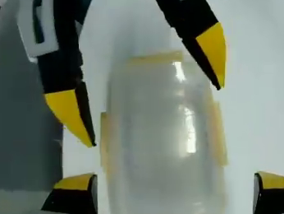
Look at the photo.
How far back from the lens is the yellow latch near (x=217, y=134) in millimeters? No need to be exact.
Roughly 210 mm
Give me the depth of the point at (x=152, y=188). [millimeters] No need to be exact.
Roughly 209 mm
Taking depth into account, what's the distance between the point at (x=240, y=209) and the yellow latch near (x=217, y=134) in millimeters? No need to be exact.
Roughly 111 mm
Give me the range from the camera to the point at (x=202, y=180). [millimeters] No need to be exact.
Roughly 197 mm
